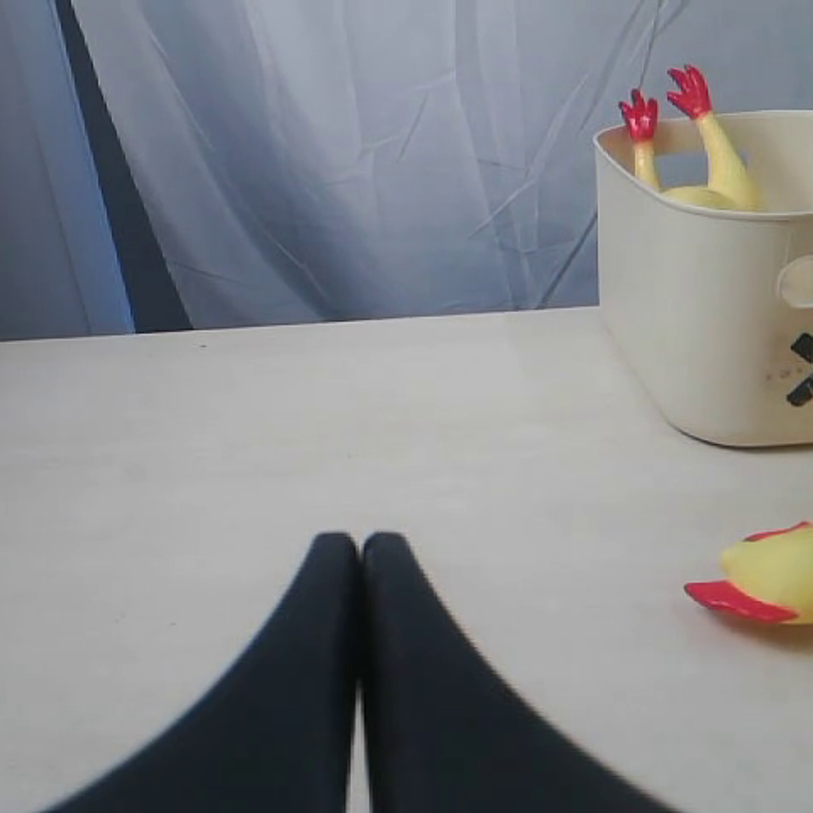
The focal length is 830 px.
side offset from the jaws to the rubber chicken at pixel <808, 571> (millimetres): right by 191
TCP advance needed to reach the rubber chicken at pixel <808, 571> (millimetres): 205
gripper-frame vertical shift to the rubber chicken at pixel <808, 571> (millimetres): down by 135
